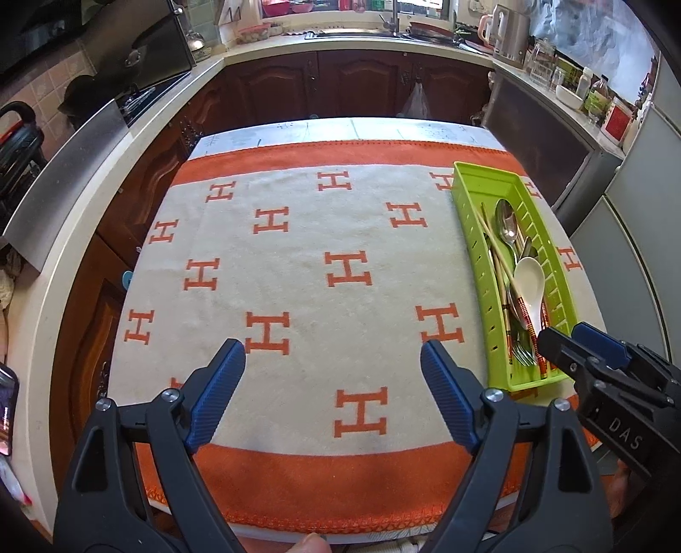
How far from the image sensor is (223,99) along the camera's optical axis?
29.56 inches

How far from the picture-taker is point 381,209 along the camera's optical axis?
0.332 m

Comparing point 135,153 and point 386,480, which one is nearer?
point 386,480

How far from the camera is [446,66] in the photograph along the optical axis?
737mm

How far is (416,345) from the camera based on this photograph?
0.779 feet

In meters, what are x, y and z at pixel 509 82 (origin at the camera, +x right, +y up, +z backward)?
(0.679, 0.716, -0.648)

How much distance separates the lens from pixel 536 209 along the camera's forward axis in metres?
0.272

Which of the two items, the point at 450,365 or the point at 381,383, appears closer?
the point at 450,365

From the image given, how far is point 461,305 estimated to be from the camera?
0.842 ft

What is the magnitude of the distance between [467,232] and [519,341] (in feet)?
0.477

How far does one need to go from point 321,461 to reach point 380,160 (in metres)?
0.407

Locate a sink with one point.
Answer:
[383,33]

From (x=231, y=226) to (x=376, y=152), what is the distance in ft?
0.847

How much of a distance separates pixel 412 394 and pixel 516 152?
980 millimetres

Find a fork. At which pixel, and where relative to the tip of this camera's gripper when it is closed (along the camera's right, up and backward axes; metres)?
[522, 352], offset (0.200, -0.054, -0.084)

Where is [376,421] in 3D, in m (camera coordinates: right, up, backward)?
(0.038, -0.135, -0.201)

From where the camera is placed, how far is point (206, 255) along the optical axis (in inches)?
11.90

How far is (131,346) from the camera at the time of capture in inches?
9.32

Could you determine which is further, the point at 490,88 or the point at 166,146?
the point at 490,88
